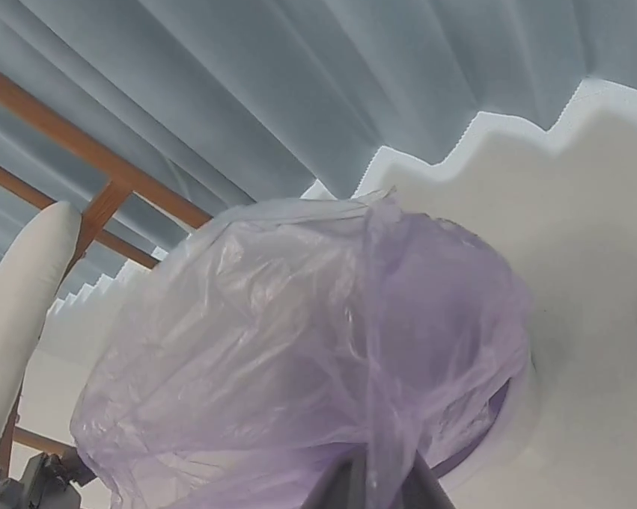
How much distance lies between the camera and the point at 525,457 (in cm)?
37.0

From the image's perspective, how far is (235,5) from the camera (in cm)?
49.4

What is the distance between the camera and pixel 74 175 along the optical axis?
814 millimetres

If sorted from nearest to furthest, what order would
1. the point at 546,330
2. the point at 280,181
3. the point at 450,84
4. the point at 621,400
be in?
the point at 621,400 → the point at 546,330 → the point at 450,84 → the point at 280,181

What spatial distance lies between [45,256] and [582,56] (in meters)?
0.741

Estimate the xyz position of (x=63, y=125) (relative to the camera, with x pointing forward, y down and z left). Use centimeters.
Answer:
(38.9, -14.0, 28.7)

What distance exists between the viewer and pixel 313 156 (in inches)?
25.86

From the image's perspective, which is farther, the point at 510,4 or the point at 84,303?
the point at 84,303

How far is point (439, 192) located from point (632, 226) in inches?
12.46

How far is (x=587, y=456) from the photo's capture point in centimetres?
32.6

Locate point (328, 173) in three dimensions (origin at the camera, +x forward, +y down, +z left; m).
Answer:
(0.685, -0.145, -0.016)

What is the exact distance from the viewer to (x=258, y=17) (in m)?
0.518

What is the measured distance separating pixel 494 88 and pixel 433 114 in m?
0.113

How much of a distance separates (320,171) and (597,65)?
19.67 inches

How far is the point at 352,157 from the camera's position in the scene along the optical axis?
0.702m

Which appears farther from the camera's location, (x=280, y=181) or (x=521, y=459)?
(x=280, y=181)

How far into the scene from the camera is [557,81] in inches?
18.50

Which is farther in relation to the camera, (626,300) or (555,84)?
(555,84)

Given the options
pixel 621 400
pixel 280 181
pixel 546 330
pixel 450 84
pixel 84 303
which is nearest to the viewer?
pixel 621 400

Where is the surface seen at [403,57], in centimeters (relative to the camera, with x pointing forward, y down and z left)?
(50.1, -27.9, -11.2)

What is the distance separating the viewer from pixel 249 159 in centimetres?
74.0

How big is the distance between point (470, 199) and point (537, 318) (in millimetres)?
230

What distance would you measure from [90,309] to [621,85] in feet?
5.523
